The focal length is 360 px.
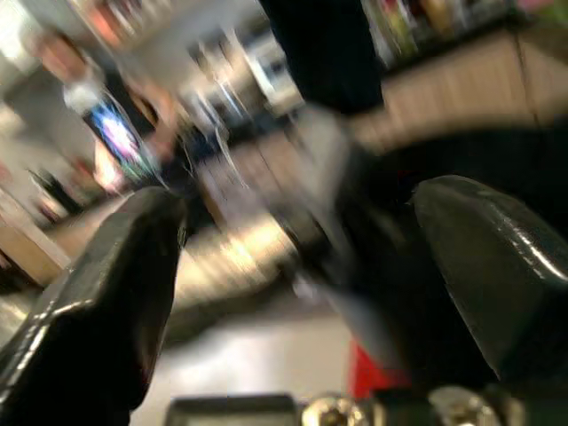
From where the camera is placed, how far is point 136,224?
0.070 m

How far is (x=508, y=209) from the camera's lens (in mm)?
71

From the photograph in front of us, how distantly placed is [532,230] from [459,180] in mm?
27

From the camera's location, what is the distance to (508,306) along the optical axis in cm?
6.8

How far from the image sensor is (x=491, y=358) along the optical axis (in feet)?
0.253

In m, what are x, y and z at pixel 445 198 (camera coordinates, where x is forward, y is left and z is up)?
(0.087, -0.039, 0.003)

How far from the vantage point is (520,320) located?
0.217 feet

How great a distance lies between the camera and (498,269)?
0.228 ft

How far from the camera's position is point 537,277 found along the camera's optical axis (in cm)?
6.0

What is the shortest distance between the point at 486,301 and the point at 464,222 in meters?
0.017

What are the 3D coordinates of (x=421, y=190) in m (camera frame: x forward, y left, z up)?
(0.101, -0.038, 0.005)

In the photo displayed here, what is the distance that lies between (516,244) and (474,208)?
0.013 metres

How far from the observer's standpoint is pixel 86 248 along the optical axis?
66mm

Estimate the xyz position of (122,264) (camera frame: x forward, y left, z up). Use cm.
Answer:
(6.2, 2.8, -1.0)

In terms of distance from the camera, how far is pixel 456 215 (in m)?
0.082

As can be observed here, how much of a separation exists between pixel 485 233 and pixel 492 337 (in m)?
0.023

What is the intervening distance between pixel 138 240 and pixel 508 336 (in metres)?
0.074
